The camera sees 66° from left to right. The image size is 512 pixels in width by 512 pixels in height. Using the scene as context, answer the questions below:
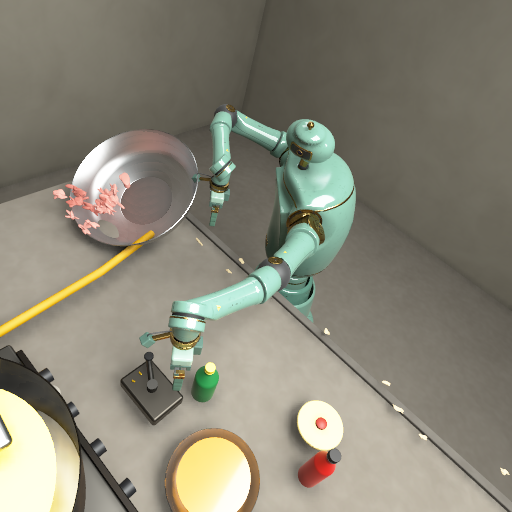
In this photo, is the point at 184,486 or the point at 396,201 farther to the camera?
the point at 396,201

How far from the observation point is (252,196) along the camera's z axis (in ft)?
10.19

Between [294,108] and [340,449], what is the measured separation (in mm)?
2982

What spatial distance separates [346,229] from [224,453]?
0.85m

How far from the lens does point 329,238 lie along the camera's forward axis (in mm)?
1399

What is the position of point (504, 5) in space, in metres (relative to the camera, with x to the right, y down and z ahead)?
(1.404, -1.415, 2.204)

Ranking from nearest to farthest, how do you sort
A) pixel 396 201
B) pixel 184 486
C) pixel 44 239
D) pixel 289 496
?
1. pixel 184 486
2. pixel 289 496
3. pixel 44 239
4. pixel 396 201

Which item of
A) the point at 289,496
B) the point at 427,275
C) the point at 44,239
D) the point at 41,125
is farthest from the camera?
the point at 427,275

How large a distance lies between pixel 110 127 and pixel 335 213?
7.188ft

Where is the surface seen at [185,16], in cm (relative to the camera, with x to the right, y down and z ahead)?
(-49.3, -167.4, 272.8)

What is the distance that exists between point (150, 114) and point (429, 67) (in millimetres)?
2042

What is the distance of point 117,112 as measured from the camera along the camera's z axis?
9.277 feet

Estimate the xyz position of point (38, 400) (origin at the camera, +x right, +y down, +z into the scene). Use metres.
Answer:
(-0.452, 0.301, 0.811)

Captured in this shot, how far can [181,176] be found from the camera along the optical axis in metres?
1.51

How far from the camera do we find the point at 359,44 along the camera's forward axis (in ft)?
9.30

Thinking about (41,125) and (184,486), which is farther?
(41,125)

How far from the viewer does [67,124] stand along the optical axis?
2600mm

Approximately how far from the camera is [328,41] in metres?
2.98

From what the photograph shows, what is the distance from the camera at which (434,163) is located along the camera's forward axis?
2.84 meters

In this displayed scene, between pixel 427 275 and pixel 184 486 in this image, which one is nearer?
pixel 184 486

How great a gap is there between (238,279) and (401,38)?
2.22m

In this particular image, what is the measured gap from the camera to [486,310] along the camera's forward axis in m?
2.87

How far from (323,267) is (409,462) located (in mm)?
733
